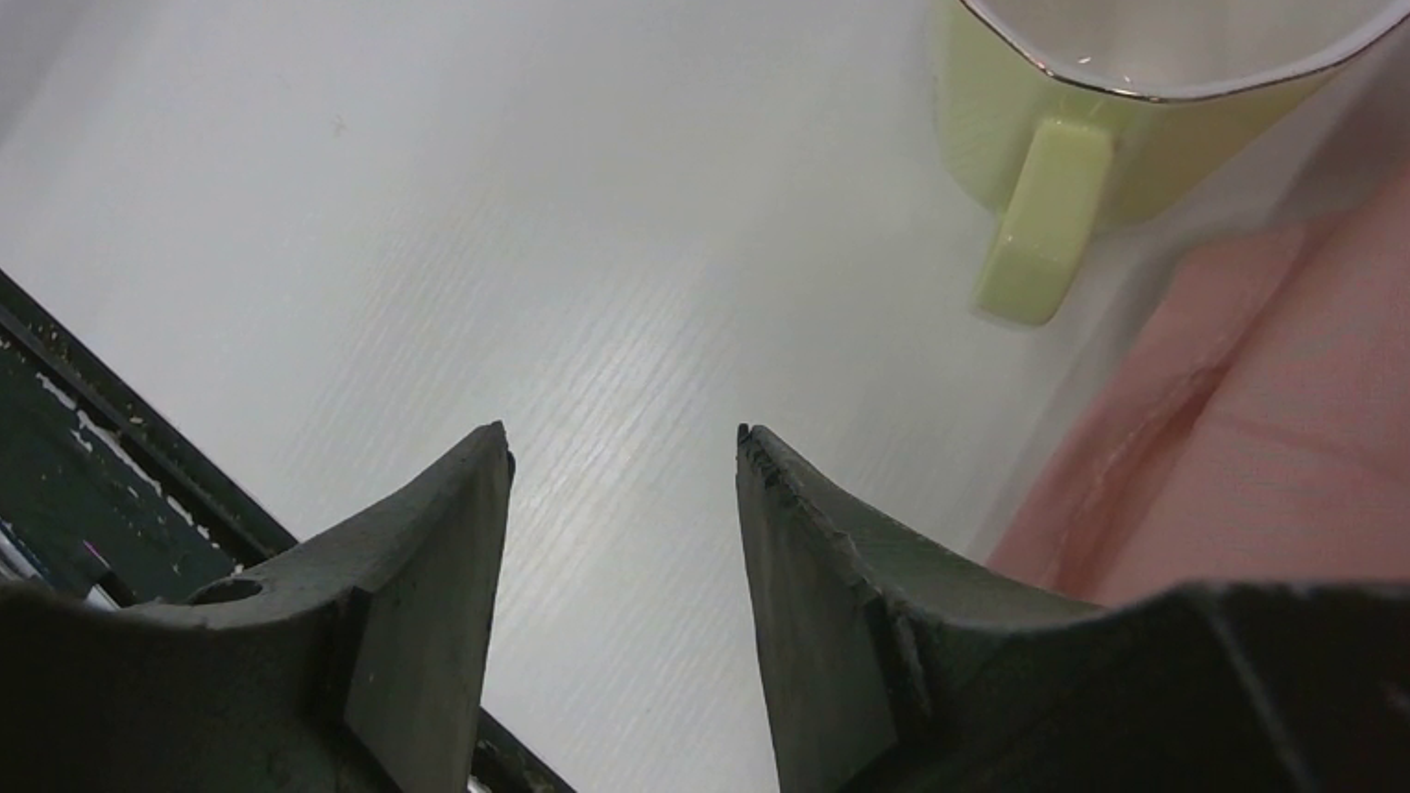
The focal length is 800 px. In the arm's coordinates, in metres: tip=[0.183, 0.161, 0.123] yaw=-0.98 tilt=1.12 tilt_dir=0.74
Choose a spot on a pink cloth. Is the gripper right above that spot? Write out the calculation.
Pink cloth: pixel (1233, 464)
Where the gripper would land: (730, 476)
Error right in the picture ≈ 0.124 m
Error up in the picture ≈ -0.002 m
Picture right, in the arm's axes = (cos(yaw), sin(yaw)) = (cos(-0.98), sin(-0.98)) = (0.557, -0.830)
Picture up, in the arm's axes = (-sin(yaw), cos(yaw)) = (0.830, 0.557)
Move = error right * picture right + error up * picture up = 0.124 * (0.557, -0.830) + (-0.002) * (0.830, 0.557) = (0.067, -0.104) m
Goal = tip + move = (0.183, 0.161) + (0.067, -0.104) = (0.250, 0.057) m
Distance to move = sqrt(0.067^2 + (-0.104)^2) = 0.124 m
Lined up (within 0.02 m)? 0.124 >= 0.02, so no
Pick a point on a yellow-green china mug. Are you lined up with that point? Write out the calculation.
Yellow-green china mug: pixel (1146, 24)
Where the gripper would land: (730, 476)
Error right in the picture ≈ 0.127 m
Error up in the picture ≈ 0.125 m
Picture right, in the arm's axes = (cos(yaw), sin(yaw)) = (cos(-0.98), sin(-0.98)) = (0.557, -0.830)
Picture up, in the arm's axes = (-sin(yaw), cos(yaw)) = (0.830, 0.557)
Move = error right * picture right + error up * picture up = 0.127 * (0.557, -0.830) + 0.125 * (0.830, 0.557) = (0.174, -0.036) m
Goal = tip + move = (0.183, 0.161) + (0.174, -0.036) = (0.357, 0.125) m
Distance to move = sqrt(0.174^2 + (-0.036)^2) = 0.178 m
Lined up (within 0.02 m)? 0.178 >= 0.02, so no
